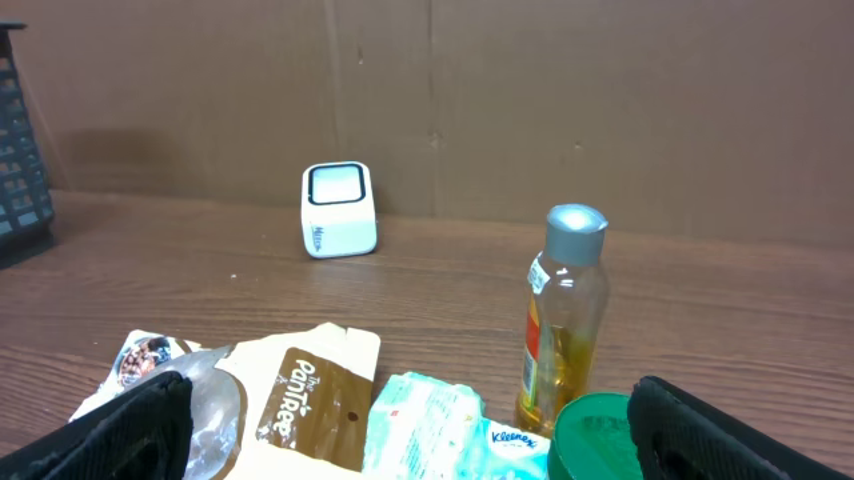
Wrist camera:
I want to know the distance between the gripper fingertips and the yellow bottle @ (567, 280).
About 6.5 inches.
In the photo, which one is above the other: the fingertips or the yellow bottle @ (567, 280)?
The yellow bottle @ (567, 280).
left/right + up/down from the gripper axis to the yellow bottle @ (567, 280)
Right by 3.1 inches; down by 2.0 inches.
